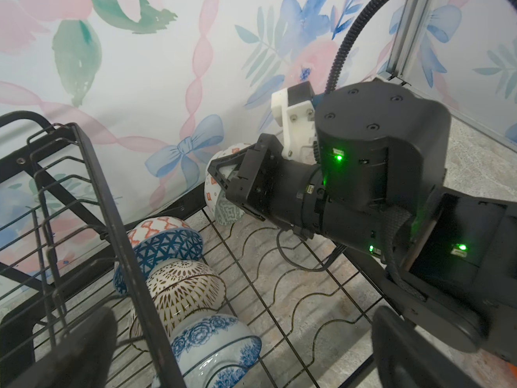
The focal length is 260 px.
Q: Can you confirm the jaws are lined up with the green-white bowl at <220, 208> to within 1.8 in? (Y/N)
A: N
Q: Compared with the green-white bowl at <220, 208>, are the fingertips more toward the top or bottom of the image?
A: bottom
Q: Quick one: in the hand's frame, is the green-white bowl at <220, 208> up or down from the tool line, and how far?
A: down: 4.3 in
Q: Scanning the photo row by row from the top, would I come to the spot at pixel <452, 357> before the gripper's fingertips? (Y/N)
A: N
